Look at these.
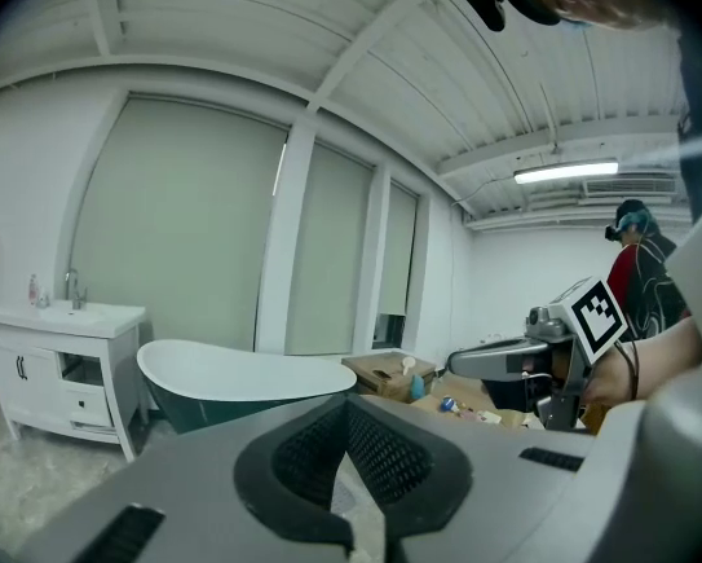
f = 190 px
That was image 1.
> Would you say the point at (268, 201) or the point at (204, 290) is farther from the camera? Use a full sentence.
Measured from the camera, the farther of the point at (268, 201) and the point at (204, 290) is the point at (268, 201).
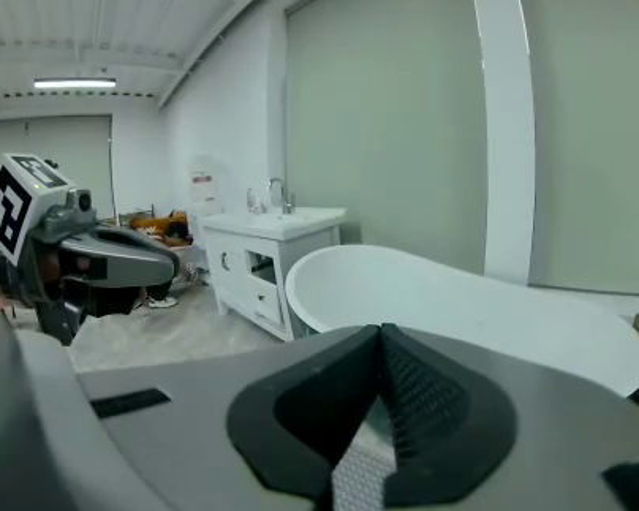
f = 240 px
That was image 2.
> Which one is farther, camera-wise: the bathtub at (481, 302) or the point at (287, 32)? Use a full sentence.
Of the bathtub at (481, 302) and the point at (287, 32), the one sitting further away is the point at (287, 32).
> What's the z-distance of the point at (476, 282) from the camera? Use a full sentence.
From the viewpoint of this photo, the point at (476, 282) is 3.0 feet away.
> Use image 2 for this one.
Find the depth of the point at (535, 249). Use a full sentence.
The distance between the lens and the point at (535, 249) is 2.8 feet.
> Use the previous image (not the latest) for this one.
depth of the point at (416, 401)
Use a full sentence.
The camera is separated from the point at (416, 401) by 3.6 feet.
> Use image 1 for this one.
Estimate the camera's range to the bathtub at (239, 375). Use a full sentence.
The camera depth at the bathtub at (239, 375) is 3.6 feet.
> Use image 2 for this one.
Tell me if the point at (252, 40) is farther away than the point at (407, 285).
yes
